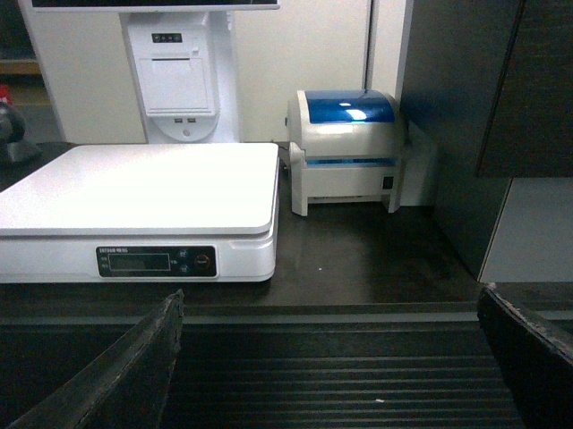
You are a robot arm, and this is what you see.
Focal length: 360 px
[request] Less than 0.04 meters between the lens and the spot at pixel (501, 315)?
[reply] No.
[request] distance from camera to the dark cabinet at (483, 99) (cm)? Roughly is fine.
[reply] 29 centimeters.
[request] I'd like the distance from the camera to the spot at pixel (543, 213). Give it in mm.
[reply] 370 millimeters.
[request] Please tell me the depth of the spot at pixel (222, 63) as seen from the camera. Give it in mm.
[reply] 629 millimeters.
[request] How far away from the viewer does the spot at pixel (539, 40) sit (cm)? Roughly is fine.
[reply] 25 centimeters.
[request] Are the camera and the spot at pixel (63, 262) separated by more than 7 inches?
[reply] Yes.
